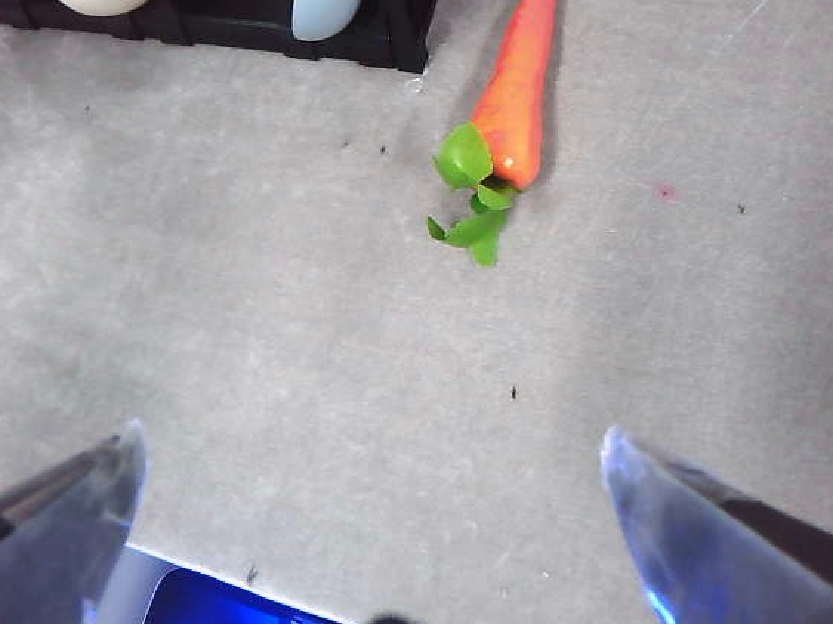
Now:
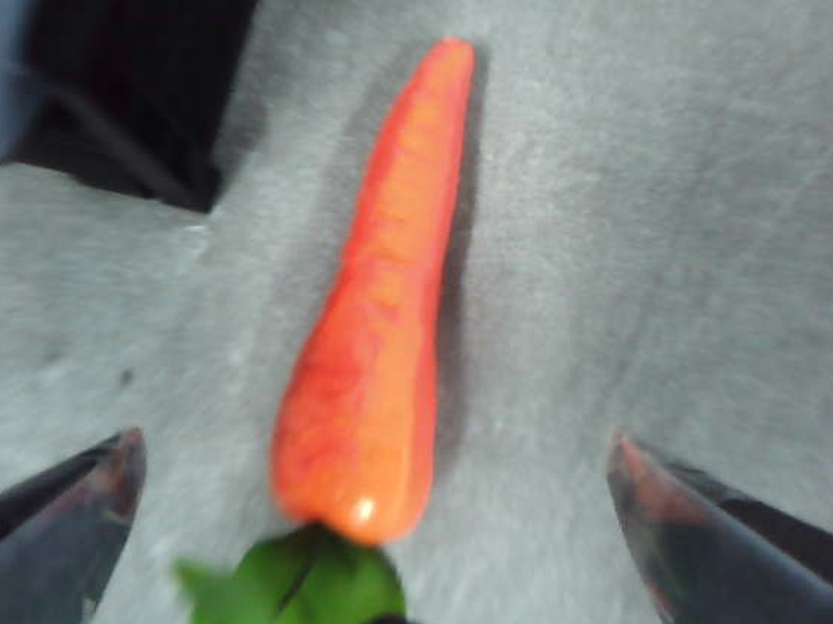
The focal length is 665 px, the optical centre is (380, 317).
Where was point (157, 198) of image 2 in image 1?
[396, 68]
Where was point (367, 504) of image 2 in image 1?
[509, 160]
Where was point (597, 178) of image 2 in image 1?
[625, 38]
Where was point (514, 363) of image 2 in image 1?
[581, 126]
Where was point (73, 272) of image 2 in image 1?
[355, 105]
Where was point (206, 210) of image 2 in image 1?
[420, 72]
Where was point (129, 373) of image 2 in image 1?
[384, 147]
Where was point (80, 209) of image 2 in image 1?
[357, 77]
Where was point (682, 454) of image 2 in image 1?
[670, 160]
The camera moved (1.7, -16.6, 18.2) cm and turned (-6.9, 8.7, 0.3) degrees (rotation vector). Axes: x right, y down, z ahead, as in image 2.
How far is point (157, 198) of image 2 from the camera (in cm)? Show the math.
In image 1: (396, 68)
Lens distortion: small
Without the rotation = (396, 68) rotated by (6.9, -8.7, -0.3) degrees = (291, -31)
Disparity in y = -31 - 198 = -229 px
Pixels from centre = -31 - 317 = -348 px
Depth = (focal length × move down - pixels from centre × move ahead) / disparity = (665 × (-16.6) - (-348) × 18.2) / (-229) = (-11039 - (-6333.6)) / (-229) = -4705.4 / (-229) = 20.5 cm
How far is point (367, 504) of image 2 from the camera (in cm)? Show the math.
In image 1: (509, 160)
Lens distortion: small
Without the rotation = (509, 160) rotated by (6.9, -8.7, -0.3) degrees = (408, 76)
Disparity in y = 76 - 504 = -428 px
Pixels from centre = 76 - 317 = -241 px
Depth = (focal length × move down - pixels from centre × move ahead) / disparity = (665 × (-16.6) - (-241) × 18.2) / (-428) = (-11039 - (-4386.2)) / (-428) = -6652.8 / (-428) = 15.5 cm
